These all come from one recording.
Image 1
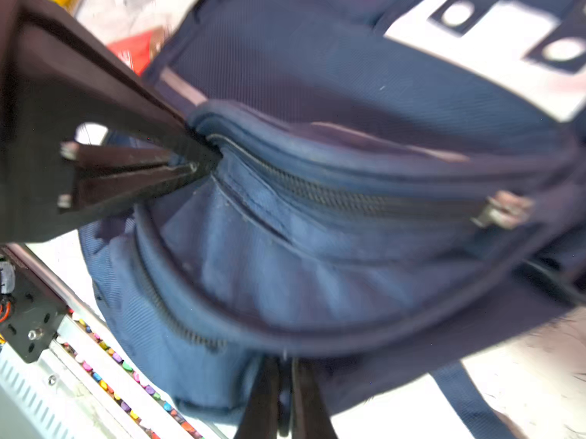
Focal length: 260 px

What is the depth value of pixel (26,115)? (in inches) 3 inches.
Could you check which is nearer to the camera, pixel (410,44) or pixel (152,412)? Pixel (410,44).
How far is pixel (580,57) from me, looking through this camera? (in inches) 5 inches.
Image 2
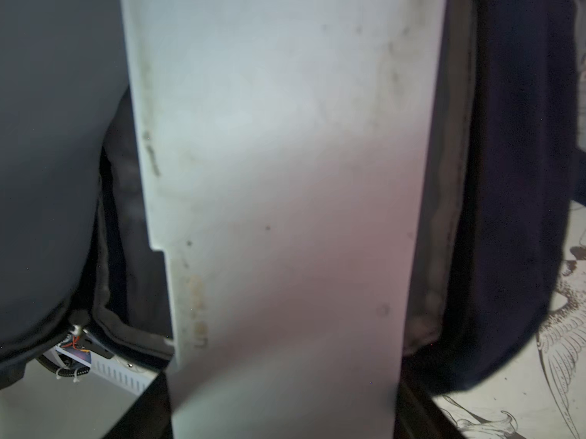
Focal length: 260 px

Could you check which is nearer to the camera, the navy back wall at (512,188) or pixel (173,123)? Pixel (173,123).
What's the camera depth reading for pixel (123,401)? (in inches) 15 inches.
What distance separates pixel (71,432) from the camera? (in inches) 18 inches.
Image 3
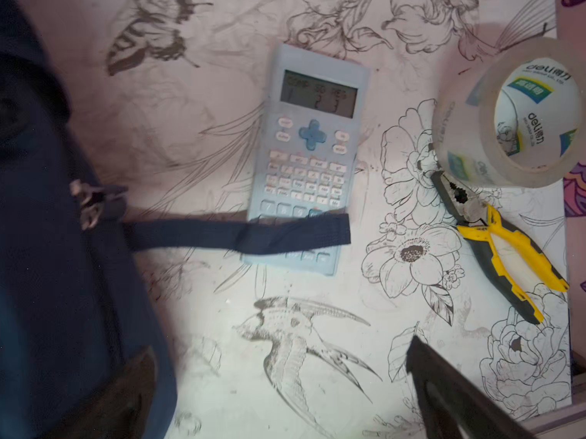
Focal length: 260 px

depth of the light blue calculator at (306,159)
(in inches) 8 inches.
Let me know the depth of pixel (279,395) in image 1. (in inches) 3 inches.
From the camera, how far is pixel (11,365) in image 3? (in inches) 4 inches.
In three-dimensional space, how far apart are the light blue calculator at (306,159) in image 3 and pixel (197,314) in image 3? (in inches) 6 inches.
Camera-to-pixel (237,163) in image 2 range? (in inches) 2 inches.
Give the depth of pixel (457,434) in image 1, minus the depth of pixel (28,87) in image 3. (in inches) 3 inches.
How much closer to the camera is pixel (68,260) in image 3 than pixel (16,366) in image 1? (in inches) 7 inches.
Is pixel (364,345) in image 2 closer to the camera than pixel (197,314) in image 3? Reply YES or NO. YES.
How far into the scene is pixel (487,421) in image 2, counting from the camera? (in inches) 9 inches.
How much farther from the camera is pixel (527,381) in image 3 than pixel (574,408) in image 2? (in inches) 3 inches.
